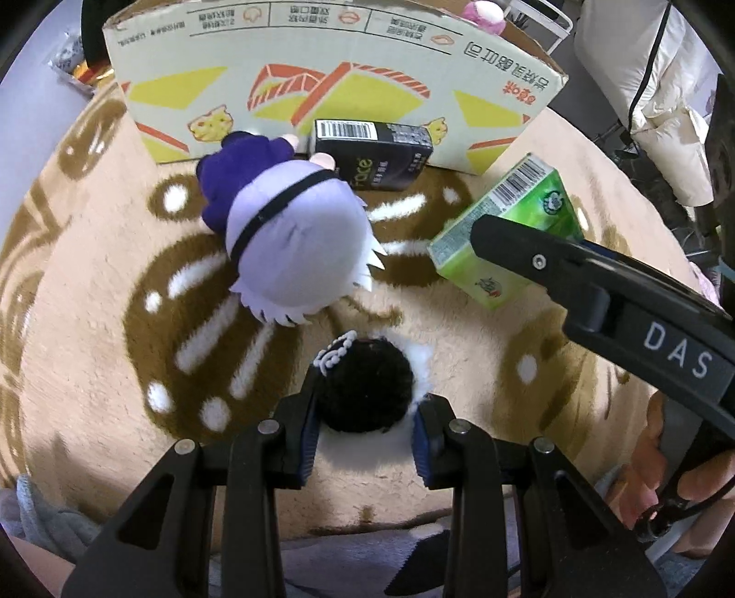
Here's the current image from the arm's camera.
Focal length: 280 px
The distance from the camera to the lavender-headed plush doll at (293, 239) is 10.6 cm.
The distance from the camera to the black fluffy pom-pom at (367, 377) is 8.7 cm.
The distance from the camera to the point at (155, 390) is 11.8 cm.
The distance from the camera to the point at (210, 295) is 13.5 cm.
